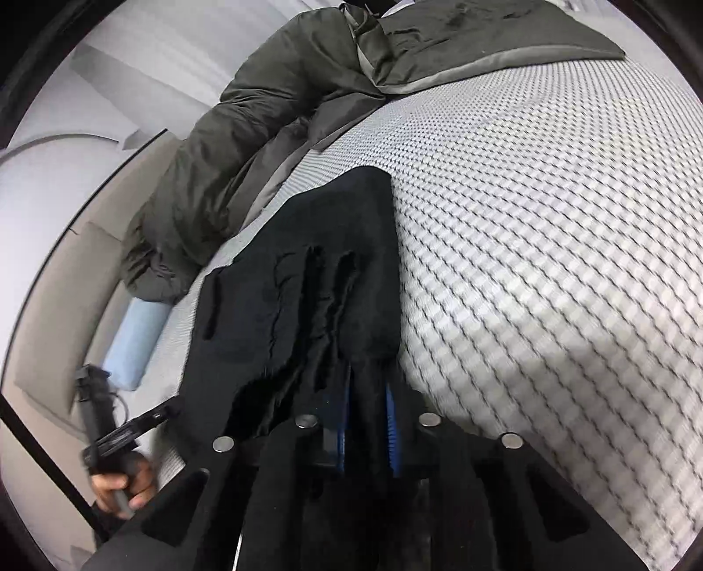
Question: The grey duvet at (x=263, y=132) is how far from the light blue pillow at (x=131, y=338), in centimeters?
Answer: 78.8 cm

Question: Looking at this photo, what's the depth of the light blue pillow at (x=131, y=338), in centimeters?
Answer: 68.3 cm

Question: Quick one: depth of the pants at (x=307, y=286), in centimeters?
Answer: 19.3 cm

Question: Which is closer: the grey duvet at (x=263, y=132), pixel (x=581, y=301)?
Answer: Pixel (x=581, y=301)

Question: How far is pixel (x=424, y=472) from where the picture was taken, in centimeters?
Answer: 6.0 cm

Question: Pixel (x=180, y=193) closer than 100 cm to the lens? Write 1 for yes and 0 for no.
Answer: 1

